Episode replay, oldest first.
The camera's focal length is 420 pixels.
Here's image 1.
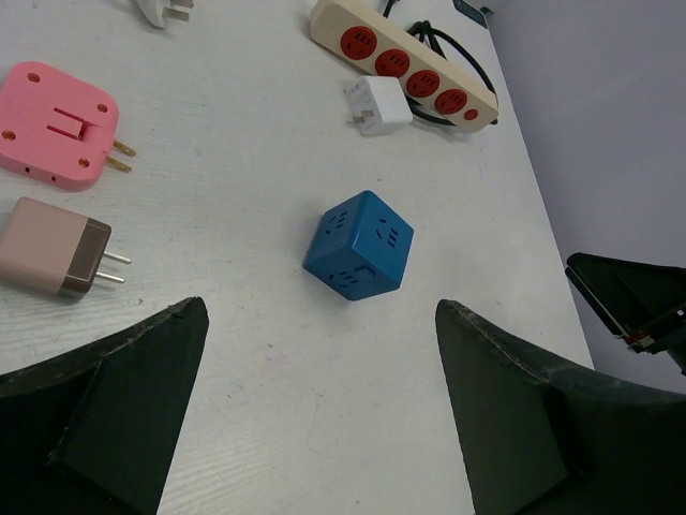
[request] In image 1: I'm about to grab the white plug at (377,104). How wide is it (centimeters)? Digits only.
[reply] 6.0
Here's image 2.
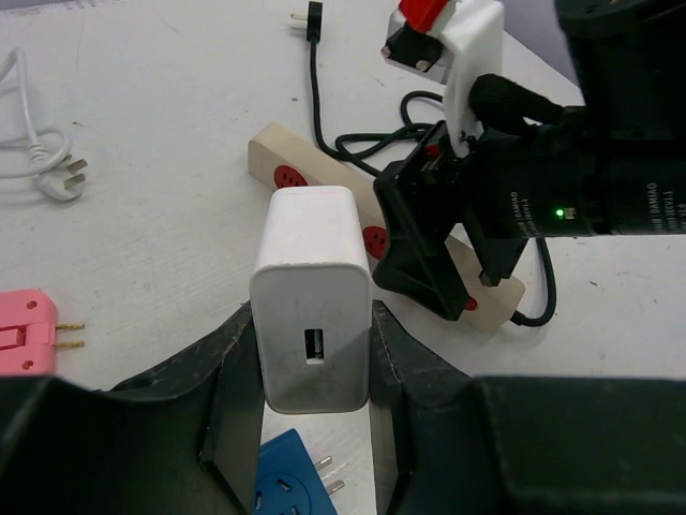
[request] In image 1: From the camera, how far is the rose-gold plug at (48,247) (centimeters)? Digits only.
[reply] 21.0
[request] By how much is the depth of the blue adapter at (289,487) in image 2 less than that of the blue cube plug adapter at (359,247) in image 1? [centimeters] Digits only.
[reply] 10.4
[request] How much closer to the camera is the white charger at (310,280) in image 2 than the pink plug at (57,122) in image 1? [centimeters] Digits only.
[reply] 13.0
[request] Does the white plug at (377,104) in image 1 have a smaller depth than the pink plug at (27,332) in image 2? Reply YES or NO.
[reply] NO
